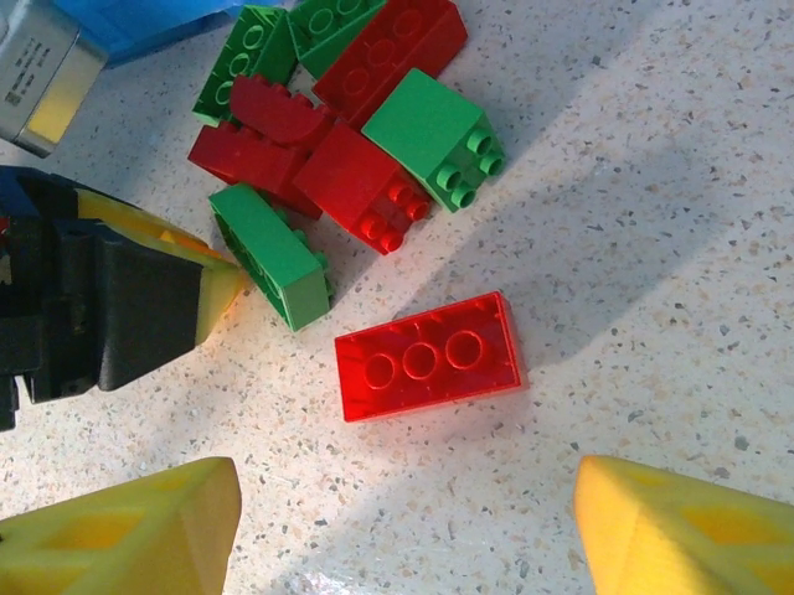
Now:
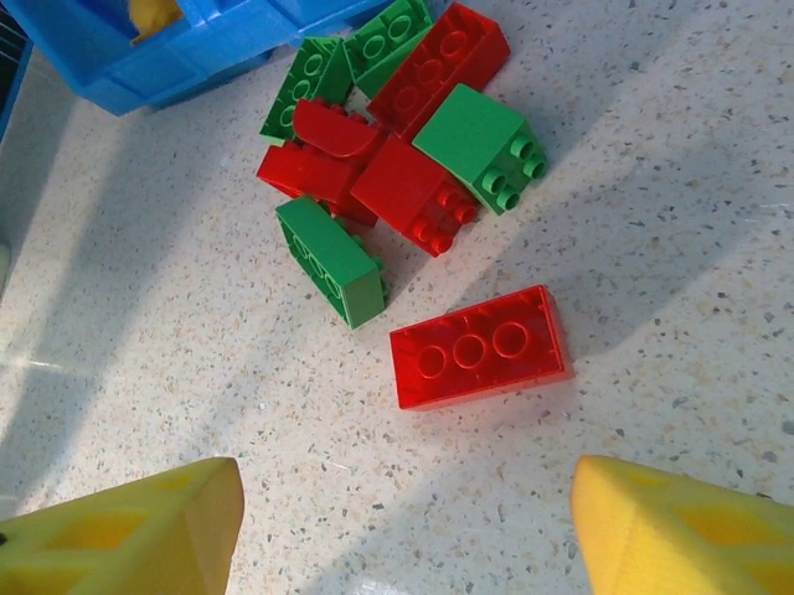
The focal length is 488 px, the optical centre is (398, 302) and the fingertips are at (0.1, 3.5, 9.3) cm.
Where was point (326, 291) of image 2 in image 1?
[266, 290]
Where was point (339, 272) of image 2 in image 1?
[279, 270]
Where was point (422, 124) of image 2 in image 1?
[372, 111]
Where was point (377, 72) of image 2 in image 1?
[324, 50]
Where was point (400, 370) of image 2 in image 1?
[345, 379]
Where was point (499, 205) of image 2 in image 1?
[453, 202]
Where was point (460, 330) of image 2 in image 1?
[411, 337]
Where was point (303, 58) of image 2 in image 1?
[242, 29]
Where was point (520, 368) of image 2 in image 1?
[473, 380]
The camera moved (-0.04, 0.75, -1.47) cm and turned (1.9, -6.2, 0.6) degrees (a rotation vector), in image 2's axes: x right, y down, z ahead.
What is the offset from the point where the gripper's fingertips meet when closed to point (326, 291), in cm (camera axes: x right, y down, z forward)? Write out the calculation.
Match in image 1: (266, 290)
Lens distortion: small
Corrected for the turn = (266, 290) rotated by (-1.9, 6.2, -0.6) degrees = (321, 307)
Parallax in y = 307 - 291 = 16 px
Pixels from centre = 307 - 302 = 5 px
Depth = (focal length * move down - pixels from centre * move ahead) / parallax = (488 * 0.75 - 5 * (-1.47)) / 16 = (366 - (-7.35)) / 16 = 373.35 / 16 = 23.3 cm
Right of the camera = (x - centre x) * depth / focal length = (326 - 398) * 23.3 / 488 = -3.4 cm
Down from the camera = (y - centre y) * depth / focal length = (291 - 302) * 23.3 / 488 = -0.5 cm
From the fingertips = (right, down, depth) - fingertips = (-3.4, -0.5, 23.3) - (0.1, 3.5, 9.3) = (-3.5, -4.0, 14.0) cm
Would the fingertips close on that exact spot? no
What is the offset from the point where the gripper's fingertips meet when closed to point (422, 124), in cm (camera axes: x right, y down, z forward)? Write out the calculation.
Match in image 1: (372, 111)
Lens distortion: small
Corrected for the turn = (372, 111) rotated by (-1.9, 6.2, -0.6) degrees = (423, 129)
Parallax in y = 129 - 124 = 5 px, too small to triangulate
Estimated depth: about 22.0 cm
Right of the camera = (x - centre x) * depth / focal length = (422 - 398) * 22.0 / 488 = 1.1 cm
Down from the camera = (y - centre y) * depth / focal length = (124 - 302) * 22.0 / 488 = -8.0 cm
From the fingertips = (right, down, depth) - fingertips = (1.1, -8.0, 22.0) - (0.1, 3.5, 9.3) = (1.0, -11.5, 12.7) cm
Would the fingertips close on that exact spot? no
